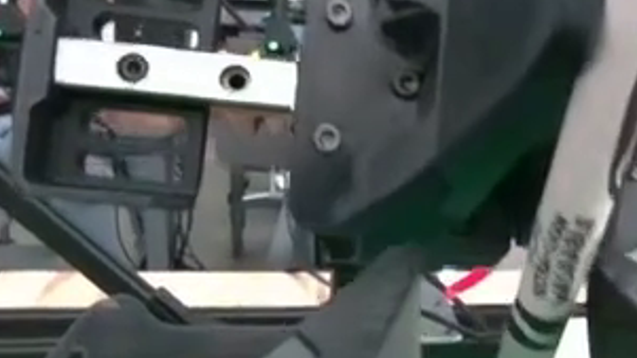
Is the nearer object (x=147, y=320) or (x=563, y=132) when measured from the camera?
(x=563, y=132)

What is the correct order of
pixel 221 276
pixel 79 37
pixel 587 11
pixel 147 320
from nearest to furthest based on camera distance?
1. pixel 587 11
2. pixel 79 37
3. pixel 147 320
4. pixel 221 276

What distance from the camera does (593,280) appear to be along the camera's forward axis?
0.094m

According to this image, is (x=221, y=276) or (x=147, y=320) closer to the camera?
(x=147, y=320)

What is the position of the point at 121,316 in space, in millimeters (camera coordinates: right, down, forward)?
(-133, 96, 515)

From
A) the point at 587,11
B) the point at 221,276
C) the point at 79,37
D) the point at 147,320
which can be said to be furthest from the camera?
the point at 221,276

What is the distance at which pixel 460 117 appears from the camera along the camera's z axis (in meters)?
0.096

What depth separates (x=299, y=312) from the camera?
2.074ft

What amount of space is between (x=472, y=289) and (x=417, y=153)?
1.937 ft

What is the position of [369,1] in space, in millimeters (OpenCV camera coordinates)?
(10, -34, 132)

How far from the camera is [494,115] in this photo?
0.293ft

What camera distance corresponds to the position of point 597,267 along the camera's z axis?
0.095 meters

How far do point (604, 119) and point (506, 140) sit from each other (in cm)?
1.8

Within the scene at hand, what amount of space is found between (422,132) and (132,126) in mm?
73

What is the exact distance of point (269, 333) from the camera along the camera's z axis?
1.748ft

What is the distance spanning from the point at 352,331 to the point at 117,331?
18.43 inches

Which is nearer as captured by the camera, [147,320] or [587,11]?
[587,11]

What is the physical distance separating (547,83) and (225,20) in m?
0.100

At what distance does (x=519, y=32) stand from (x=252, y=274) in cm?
68.0

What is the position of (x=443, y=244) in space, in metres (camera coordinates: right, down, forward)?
(0.025, 0.013, 0.137)

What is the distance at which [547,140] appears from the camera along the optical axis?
93 mm

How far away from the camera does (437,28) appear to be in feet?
0.399

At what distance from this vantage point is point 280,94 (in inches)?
5.73
